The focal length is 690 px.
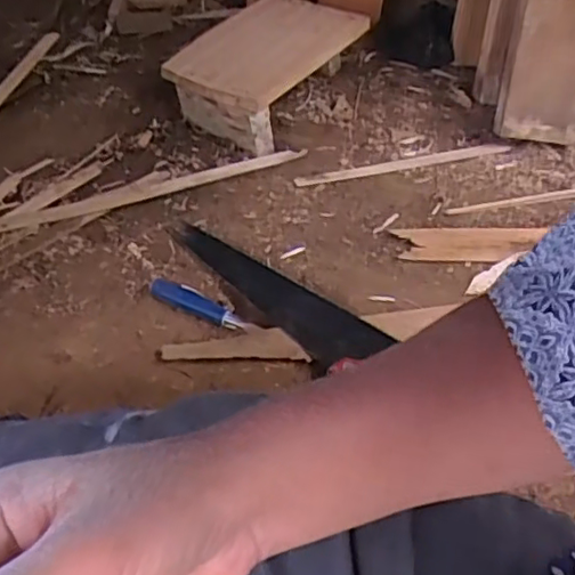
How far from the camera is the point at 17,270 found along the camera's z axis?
0.947m

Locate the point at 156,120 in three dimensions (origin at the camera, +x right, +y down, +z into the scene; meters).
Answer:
(-0.223, -0.286, 1.183)

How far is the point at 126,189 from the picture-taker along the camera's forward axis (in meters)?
1.045

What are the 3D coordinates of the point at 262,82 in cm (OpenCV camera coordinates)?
(-3.7, -31.0, 105.0)

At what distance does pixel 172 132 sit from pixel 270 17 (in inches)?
11.60

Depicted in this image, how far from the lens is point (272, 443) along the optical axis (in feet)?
0.895

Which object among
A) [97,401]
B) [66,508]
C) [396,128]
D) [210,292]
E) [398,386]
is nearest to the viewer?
[66,508]

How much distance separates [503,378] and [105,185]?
0.855 meters

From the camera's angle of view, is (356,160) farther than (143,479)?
Yes

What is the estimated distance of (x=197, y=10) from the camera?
1.562 m

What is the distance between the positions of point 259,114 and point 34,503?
882mm

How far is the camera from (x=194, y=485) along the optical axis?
24.7 cm

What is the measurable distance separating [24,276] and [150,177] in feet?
0.821

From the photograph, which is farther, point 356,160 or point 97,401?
point 356,160

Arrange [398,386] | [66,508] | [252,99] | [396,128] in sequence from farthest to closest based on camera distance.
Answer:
[396,128] → [252,99] → [398,386] → [66,508]

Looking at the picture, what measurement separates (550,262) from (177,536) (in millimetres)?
230

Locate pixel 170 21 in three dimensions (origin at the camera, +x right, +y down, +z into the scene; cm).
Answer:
(-26.0, -59.3, 154.2)

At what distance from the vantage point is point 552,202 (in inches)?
40.54

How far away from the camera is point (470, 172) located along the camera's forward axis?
1.085 m

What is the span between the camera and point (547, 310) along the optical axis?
33.4 cm

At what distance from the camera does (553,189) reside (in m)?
1.051

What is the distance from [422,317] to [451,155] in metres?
0.372
